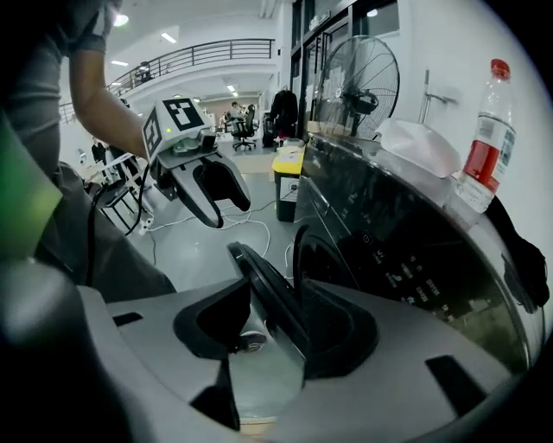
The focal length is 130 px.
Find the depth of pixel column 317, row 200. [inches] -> 11.4 inches.
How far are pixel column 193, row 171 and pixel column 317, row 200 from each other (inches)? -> 9.7 inches.
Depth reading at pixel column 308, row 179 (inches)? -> 13.2 inches.
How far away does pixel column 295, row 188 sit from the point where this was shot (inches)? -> 38.9 inches.
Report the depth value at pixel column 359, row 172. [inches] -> 6.3 inches.
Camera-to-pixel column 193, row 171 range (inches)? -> 6.3 inches.
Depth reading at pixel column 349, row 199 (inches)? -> 7.3 inches.
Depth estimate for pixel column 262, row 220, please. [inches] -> 50.7 inches.
